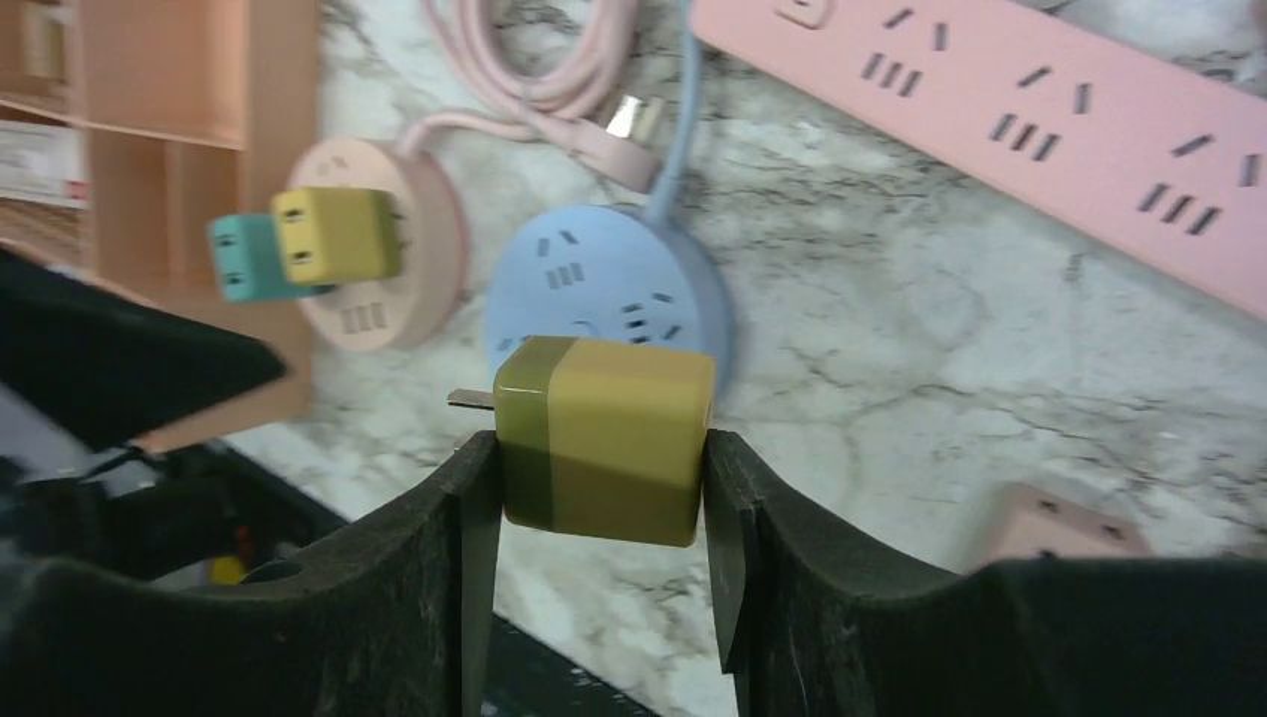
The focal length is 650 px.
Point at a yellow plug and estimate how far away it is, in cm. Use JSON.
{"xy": [599, 404], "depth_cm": 12.8}
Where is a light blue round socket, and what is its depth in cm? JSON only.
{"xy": [608, 277], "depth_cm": 25.4}
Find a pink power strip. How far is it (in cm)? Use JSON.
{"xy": [1101, 133], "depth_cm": 17.1}
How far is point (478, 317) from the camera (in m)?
0.331
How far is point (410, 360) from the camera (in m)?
0.362
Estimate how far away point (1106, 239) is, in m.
0.175
